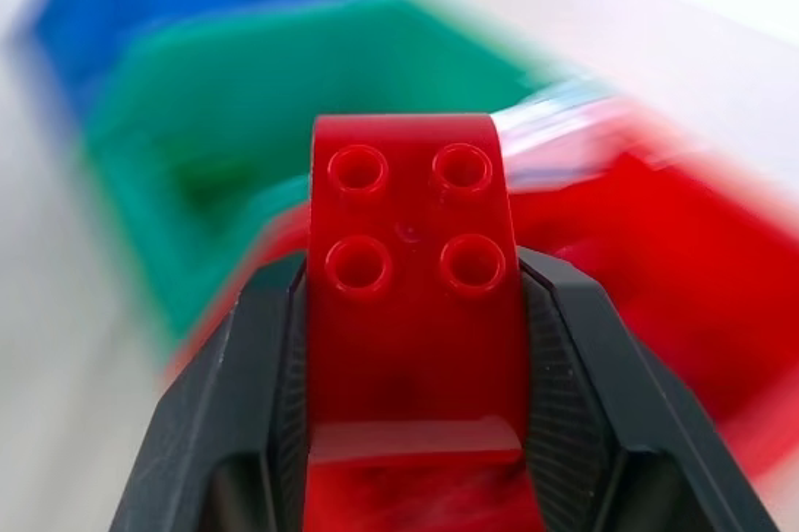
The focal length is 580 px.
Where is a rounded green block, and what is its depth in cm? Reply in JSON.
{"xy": [170, 130], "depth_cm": 24.4}
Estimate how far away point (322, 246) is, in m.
0.084
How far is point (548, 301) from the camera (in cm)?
7.2
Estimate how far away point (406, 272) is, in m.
0.081
